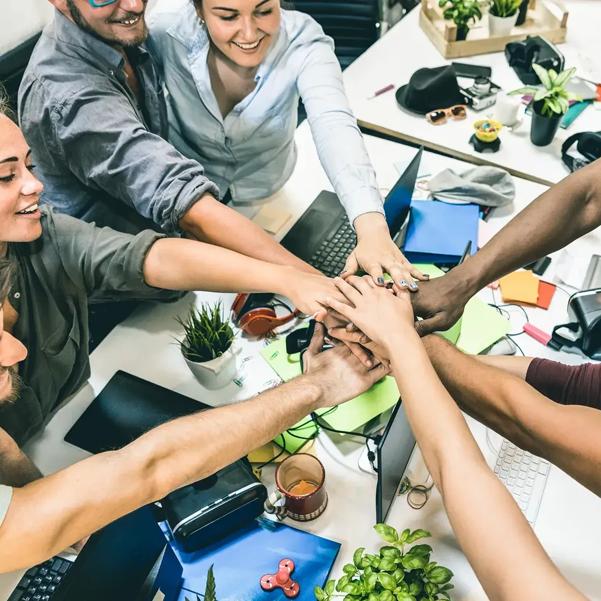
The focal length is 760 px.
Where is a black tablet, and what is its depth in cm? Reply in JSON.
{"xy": [128, 413], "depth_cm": 144.0}
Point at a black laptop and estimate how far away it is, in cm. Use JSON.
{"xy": [335, 226], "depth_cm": 180.5}
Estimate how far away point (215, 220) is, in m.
1.546
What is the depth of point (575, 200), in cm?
148.0
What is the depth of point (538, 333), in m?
1.640
